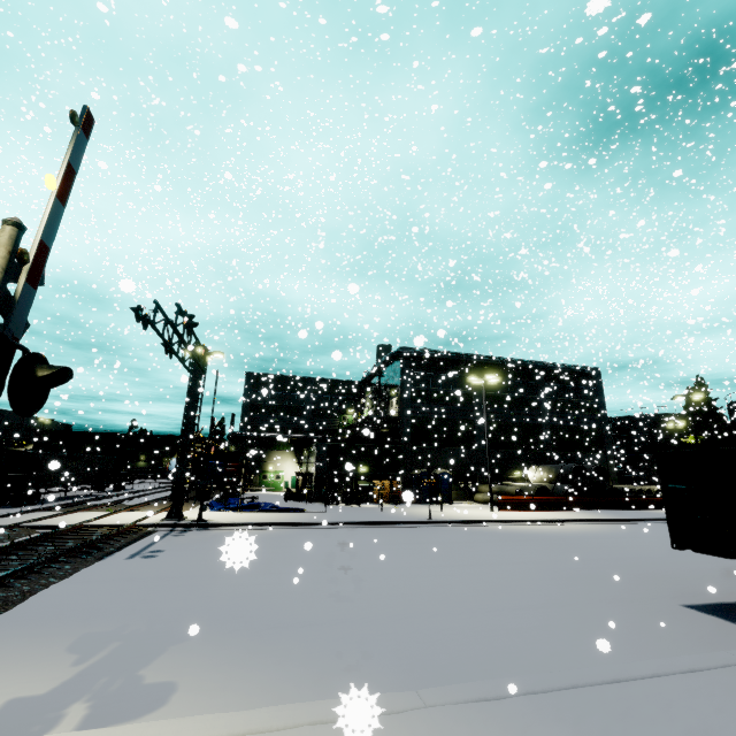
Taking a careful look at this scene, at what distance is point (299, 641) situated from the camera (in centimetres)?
627

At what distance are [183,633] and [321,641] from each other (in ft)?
8.08

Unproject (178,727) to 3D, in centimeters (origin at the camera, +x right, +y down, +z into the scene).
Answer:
(-188, 357, 365)

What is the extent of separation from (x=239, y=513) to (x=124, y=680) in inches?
701

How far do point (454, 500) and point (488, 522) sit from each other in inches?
572

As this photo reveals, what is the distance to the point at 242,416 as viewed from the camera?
1859 inches

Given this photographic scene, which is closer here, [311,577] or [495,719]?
[495,719]

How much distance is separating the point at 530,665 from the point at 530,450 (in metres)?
36.3

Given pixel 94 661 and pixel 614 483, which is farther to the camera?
pixel 614 483

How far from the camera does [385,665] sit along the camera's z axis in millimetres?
5543

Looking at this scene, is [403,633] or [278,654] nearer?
[278,654]

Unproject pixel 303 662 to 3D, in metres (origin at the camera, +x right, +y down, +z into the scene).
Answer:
(-0.98, 4.46, 5.56)

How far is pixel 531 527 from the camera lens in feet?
67.7

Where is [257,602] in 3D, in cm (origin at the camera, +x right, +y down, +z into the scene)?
(-243, 513, 807)

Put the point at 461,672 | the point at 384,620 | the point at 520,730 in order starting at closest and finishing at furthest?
the point at 520,730 → the point at 461,672 → the point at 384,620

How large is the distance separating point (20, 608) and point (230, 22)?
36.2ft

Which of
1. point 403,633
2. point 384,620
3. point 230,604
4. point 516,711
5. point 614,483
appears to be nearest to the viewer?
point 516,711

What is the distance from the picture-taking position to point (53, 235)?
4809mm

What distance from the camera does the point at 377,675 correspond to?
5.25 metres

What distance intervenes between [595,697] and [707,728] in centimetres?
102

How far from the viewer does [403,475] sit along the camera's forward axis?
3428 cm

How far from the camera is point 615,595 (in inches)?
358

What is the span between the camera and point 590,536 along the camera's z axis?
1794 cm
